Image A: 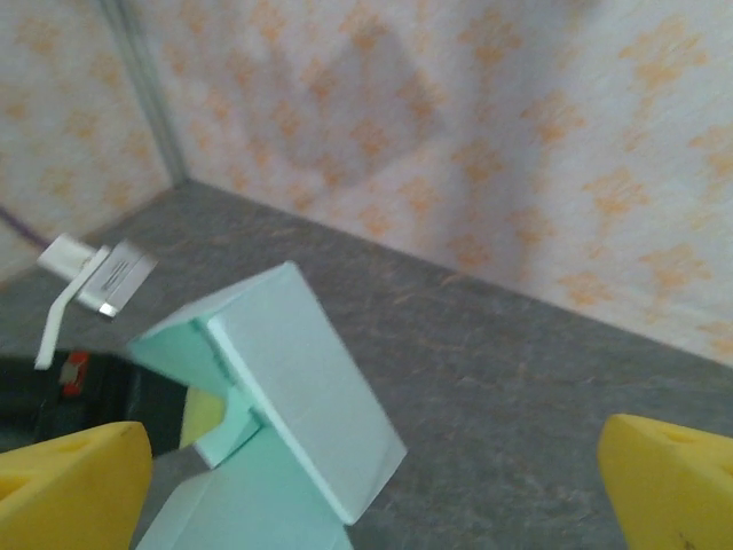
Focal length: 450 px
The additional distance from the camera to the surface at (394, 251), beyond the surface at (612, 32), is 0.28 m.
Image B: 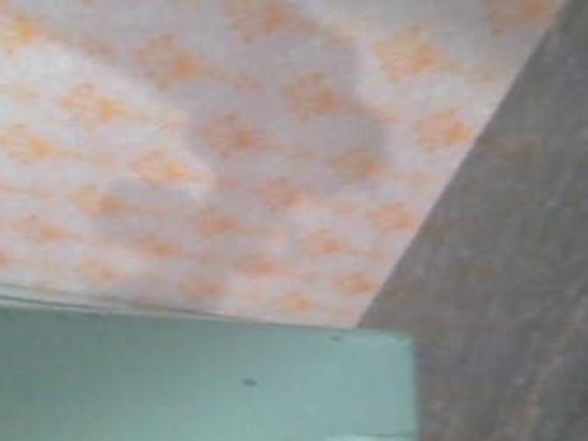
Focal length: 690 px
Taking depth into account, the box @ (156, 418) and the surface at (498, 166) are 0.47 m apart.
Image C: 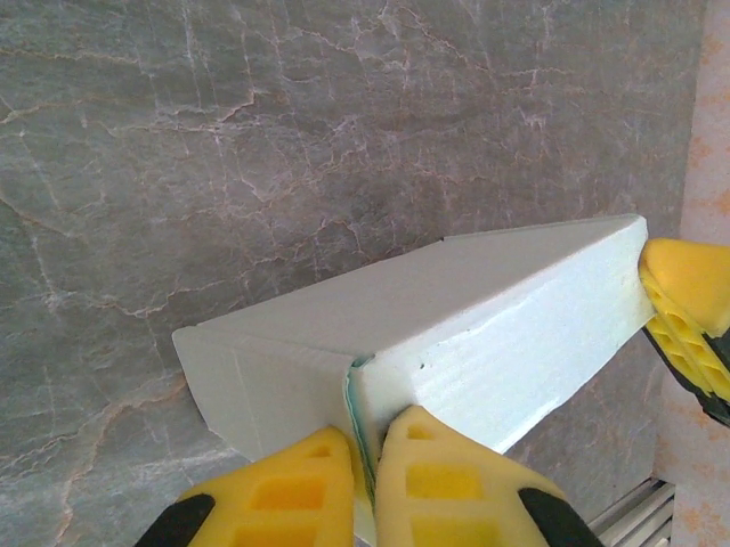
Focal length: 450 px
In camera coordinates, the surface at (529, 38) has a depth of 0.29 m.
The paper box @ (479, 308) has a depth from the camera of 0.11 m.
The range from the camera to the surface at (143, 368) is 0.15 m.
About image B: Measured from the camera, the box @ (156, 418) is 0.17 m away.
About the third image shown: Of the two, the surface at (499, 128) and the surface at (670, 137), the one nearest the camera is the surface at (499, 128).
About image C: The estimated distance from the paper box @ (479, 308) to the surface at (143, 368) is 0.12 m.
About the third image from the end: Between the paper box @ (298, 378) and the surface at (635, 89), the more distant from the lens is the surface at (635, 89).
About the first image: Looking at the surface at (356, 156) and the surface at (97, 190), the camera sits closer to the surface at (356, 156).
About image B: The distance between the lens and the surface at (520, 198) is 0.53 m.
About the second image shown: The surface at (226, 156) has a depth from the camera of 0.69 m.
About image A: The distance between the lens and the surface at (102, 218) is 0.76 m.
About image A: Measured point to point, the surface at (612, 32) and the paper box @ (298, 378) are 0.37 m apart.
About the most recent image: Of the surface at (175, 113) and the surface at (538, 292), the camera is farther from the surface at (175, 113).
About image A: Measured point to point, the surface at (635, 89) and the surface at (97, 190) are 0.77 m apart.
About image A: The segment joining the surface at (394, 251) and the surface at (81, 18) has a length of 0.56 m.
